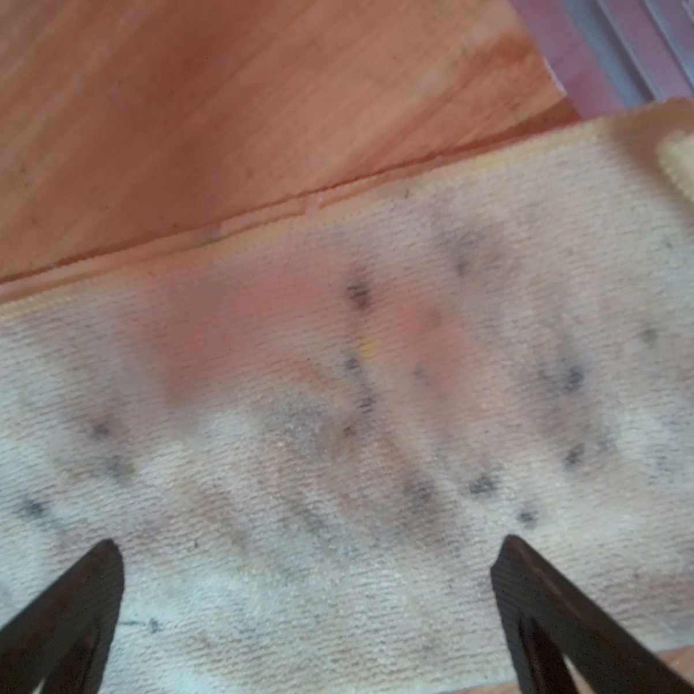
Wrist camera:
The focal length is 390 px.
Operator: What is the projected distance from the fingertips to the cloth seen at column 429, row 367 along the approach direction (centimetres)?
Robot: Estimated 3.9 centimetres.
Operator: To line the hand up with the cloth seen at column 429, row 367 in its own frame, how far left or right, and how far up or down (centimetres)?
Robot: It's 3.4 centimetres right and 2.9 centimetres up in the gripper's frame.
